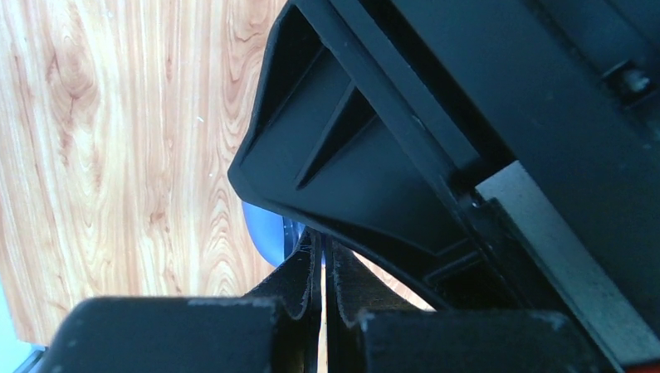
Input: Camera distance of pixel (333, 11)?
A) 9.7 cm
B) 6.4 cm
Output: B)
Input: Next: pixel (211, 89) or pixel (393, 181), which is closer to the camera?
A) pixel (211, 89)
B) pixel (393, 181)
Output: B)
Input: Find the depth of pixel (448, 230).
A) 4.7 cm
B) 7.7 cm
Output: B)
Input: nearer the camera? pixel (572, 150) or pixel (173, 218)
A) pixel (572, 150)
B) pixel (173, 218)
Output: A)
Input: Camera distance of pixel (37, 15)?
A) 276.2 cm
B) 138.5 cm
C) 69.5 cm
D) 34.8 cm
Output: D)
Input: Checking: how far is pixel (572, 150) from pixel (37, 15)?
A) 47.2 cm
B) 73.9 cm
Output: A)
